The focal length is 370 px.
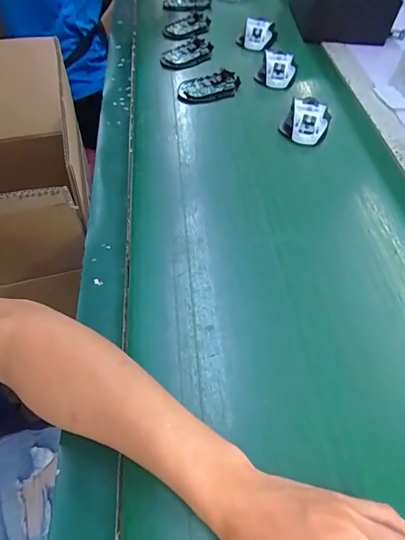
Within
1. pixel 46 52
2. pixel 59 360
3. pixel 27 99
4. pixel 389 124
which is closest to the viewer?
pixel 59 360

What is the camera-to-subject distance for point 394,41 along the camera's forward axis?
0.845 meters

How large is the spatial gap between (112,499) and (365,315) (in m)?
0.313

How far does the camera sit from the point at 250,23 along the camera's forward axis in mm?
764

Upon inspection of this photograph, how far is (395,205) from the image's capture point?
51.0 centimetres

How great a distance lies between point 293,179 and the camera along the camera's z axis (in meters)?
0.528

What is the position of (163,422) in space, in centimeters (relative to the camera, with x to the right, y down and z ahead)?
(-3.0, 11.4, 27.7)

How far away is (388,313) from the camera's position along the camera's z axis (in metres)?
0.414

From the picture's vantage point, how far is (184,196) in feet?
1.626

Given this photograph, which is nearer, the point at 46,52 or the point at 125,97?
the point at 125,97

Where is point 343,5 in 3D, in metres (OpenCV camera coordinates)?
(0.298, -0.557, 0.778)

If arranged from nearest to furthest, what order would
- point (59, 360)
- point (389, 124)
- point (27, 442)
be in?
point (59, 360)
point (27, 442)
point (389, 124)

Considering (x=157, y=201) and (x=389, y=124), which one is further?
(x=389, y=124)

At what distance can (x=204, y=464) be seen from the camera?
0.255 meters

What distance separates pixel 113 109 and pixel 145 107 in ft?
0.186

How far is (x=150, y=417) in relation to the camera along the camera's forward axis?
0.910 feet

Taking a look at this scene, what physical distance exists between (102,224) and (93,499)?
0.289 m

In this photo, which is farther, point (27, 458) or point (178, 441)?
point (27, 458)

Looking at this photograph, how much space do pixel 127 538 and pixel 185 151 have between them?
0.471 metres

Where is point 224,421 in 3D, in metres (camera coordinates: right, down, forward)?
(0.019, 0.135, 0.331)

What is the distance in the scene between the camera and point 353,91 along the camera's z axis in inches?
26.76

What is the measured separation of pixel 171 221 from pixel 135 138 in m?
0.187

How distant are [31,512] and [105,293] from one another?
268 millimetres
